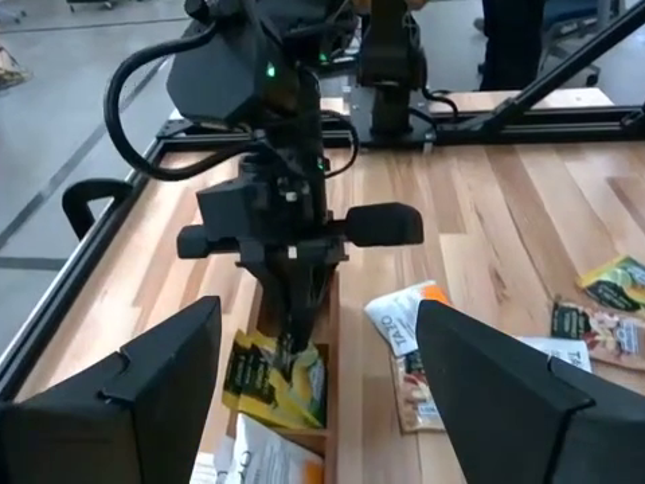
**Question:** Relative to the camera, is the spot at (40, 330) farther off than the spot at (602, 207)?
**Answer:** no

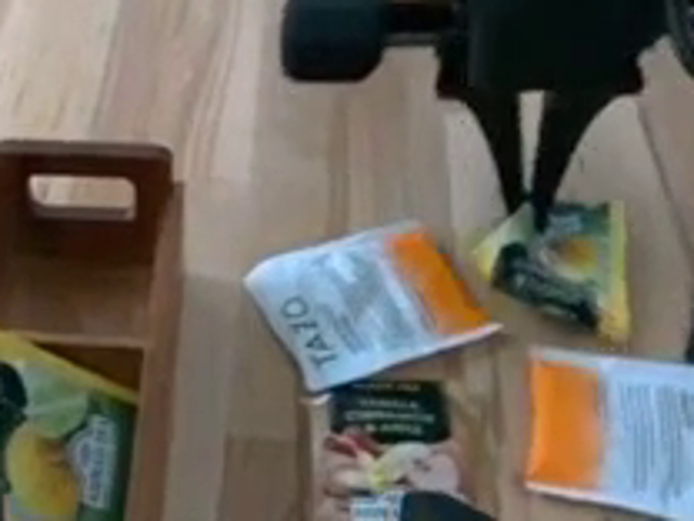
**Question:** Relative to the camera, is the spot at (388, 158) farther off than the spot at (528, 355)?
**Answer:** yes

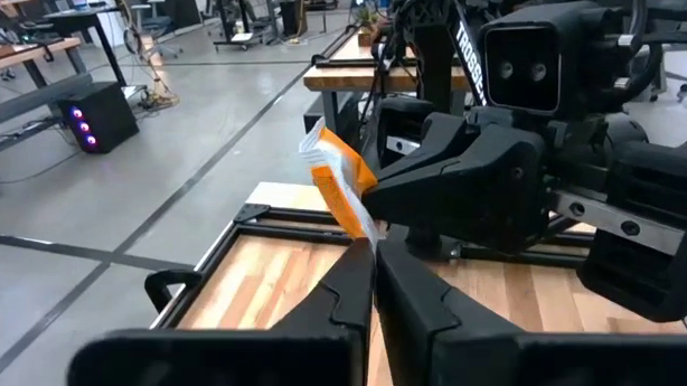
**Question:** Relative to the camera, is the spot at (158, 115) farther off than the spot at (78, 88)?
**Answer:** yes

